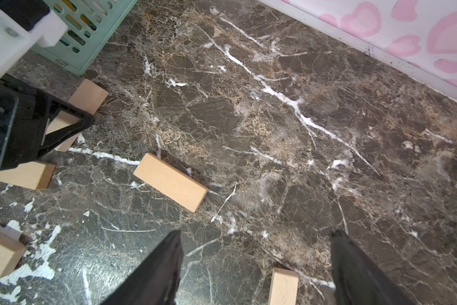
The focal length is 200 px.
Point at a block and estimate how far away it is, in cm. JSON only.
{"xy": [185, 191], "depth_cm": 24.7}
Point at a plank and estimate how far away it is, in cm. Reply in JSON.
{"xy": [284, 278], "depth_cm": 23.5}
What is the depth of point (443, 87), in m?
0.310
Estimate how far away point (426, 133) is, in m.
0.295
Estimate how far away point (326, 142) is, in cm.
28.4
